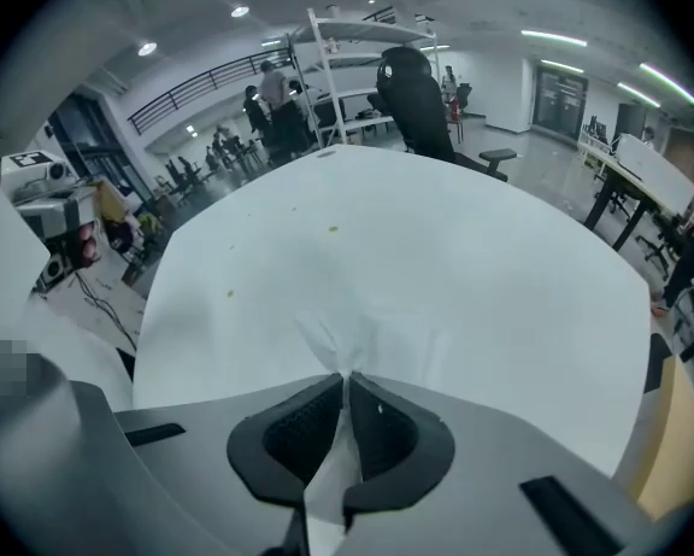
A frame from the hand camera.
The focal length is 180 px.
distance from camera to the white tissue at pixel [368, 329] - 12.6 centimetres
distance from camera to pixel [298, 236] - 21.9 centimetres
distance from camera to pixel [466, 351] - 9.9 centimetres
